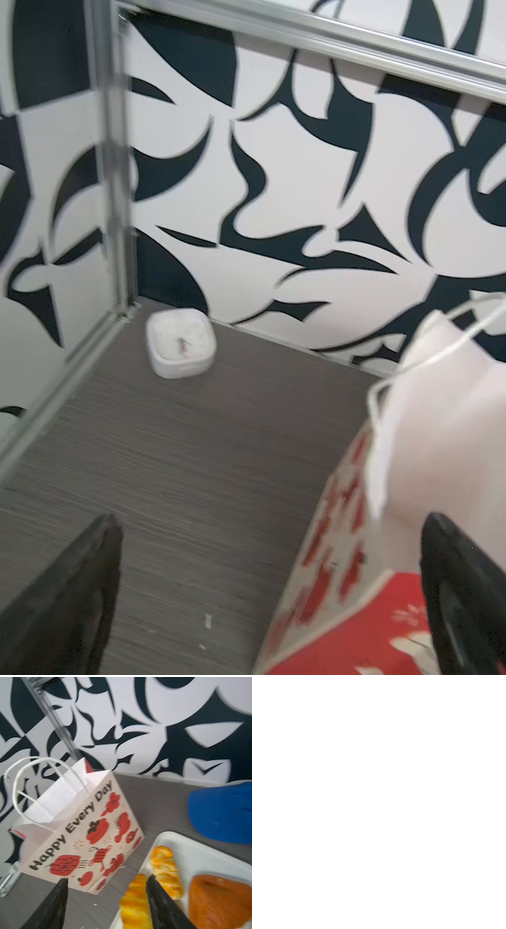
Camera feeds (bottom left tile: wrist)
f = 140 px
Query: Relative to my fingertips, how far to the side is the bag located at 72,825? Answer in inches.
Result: left 2.3 in
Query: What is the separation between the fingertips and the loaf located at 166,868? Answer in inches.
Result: 11.1 in
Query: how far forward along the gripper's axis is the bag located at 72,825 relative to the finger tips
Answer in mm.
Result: 137 mm
